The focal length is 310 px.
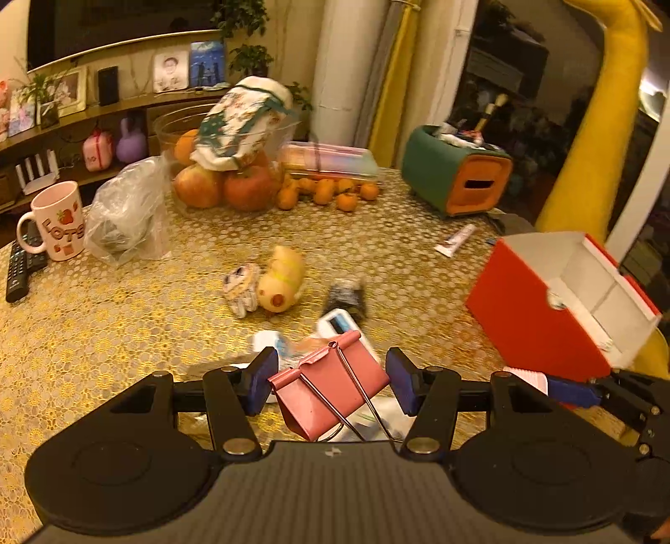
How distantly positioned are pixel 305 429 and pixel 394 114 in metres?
1.69

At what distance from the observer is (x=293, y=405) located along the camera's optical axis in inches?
4.53

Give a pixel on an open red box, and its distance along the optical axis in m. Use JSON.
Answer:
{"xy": [540, 318], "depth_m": 0.281}

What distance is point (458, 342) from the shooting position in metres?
0.35

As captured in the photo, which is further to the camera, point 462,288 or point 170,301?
point 462,288

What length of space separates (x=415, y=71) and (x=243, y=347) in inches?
65.07

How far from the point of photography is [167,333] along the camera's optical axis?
29.9 cm

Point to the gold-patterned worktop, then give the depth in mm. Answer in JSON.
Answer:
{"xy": [126, 331], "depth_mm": 289}

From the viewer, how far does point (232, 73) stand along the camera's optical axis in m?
1.43

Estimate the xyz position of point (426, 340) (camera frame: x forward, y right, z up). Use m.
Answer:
(0.344, 0.108, -0.071)

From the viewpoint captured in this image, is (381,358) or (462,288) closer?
(381,358)

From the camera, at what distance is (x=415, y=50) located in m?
1.27

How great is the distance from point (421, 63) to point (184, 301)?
1637mm

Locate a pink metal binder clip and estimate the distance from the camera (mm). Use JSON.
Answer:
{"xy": [331, 387], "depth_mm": 123}

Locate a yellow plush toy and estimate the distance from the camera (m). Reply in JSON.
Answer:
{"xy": [282, 279], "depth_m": 0.326}

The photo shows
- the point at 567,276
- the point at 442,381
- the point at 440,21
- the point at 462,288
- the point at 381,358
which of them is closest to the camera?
the point at 442,381

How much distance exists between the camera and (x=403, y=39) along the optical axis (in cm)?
119.0

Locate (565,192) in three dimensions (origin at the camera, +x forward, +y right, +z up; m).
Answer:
(0.556, 0.538, 0.199)

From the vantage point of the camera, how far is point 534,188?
2.14 meters

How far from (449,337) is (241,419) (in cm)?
32.8

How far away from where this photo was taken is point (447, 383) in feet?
0.29
